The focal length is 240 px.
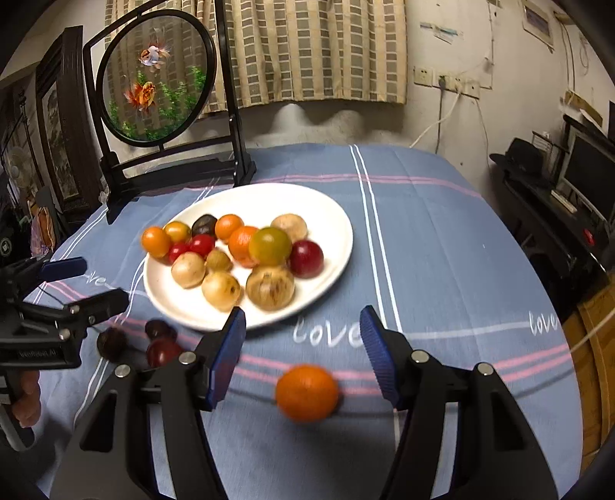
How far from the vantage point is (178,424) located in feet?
0.14

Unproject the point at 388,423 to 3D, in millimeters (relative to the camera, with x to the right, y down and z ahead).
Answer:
(61, 126, 131)

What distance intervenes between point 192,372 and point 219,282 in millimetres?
142

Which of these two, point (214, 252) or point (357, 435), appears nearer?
point (357, 435)

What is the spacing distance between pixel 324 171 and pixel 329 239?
0.20 metres

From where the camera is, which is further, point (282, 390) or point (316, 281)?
point (316, 281)

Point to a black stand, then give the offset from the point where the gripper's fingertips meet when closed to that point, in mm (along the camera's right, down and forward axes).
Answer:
[153,80], offset (-287, -360, 163)

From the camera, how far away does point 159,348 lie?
0.16 m

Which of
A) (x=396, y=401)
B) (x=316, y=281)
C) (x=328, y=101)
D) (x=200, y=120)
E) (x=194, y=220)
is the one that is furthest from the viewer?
(x=200, y=120)

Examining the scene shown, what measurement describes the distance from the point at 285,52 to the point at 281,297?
0.98 m

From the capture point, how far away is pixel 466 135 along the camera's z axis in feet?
2.66

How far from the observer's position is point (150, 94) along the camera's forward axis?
0.31 metres

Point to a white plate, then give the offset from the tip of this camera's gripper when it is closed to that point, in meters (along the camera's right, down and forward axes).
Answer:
[338,231], offset (0.038, -0.060, 0.145)

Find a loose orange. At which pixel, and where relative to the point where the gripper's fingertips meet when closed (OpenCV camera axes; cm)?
(307, 393), offset (0.1, 5.6, 0.5)

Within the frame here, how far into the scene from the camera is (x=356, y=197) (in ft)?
1.13

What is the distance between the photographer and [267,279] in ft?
0.67

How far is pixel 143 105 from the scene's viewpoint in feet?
1.05

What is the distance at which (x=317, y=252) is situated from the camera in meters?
0.23

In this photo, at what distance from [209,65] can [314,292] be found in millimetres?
405

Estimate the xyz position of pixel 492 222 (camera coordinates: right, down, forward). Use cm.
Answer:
(30.1, -4.5, 28.9)
